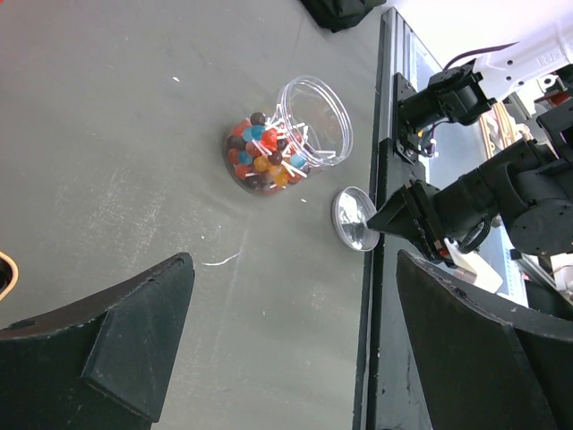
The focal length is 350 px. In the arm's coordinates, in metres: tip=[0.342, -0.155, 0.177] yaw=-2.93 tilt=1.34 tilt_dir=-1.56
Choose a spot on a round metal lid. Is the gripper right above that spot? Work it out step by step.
Round metal lid: pixel (353, 206)
Where the gripper would land: (158, 303)
Offset right in the image ~ 0.246 m
Offset up in the image ~ 0.154 m
Image right, in the arm's axes = (cos(yaw), sin(yaw)) = (cos(-2.93), sin(-2.93)) = (-0.978, -0.210)
Image up, in the arm's axes = (-sin(yaw), cos(yaw)) = (0.210, -0.978)
Move = offset right * image right + offset up * image up = 0.246 * (-0.978, -0.210) + 0.154 * (0.210, -0.978) = (-0.208, -0.202) m
New position = tip + move = (0.342, -0.155) + (-0.208, -0.202) = (0.134, -0.357) m
Length of the move = sqrt((-0.208)**2 + (-0.202)**2) = 0.290 m
Lined up (within 0.02 m)? 0.290 >= 0.02, so no
